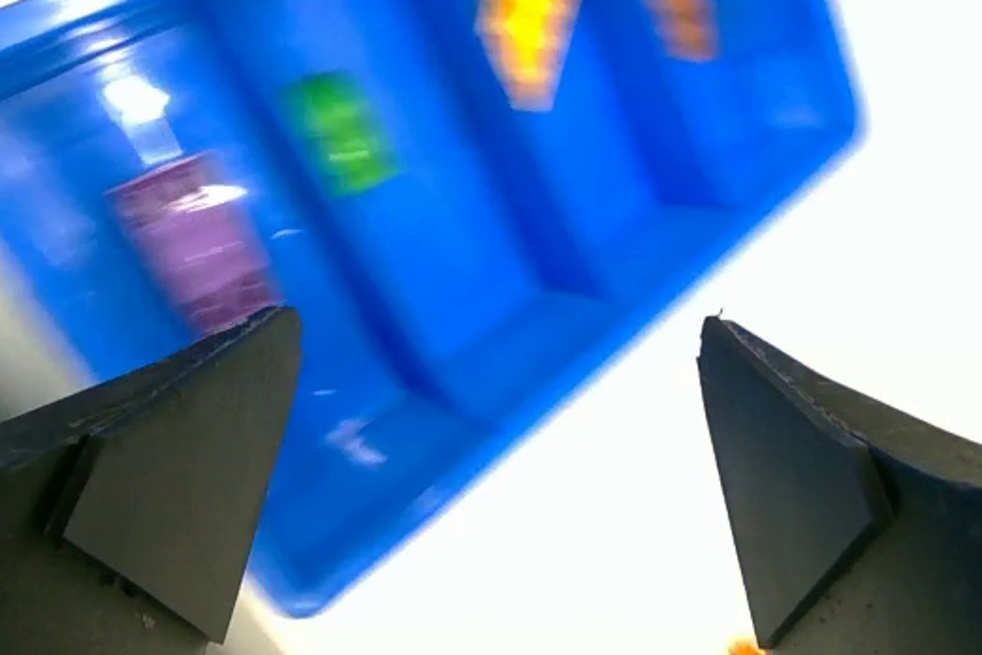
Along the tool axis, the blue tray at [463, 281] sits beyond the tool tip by 12 cm.
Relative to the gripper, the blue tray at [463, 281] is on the left.
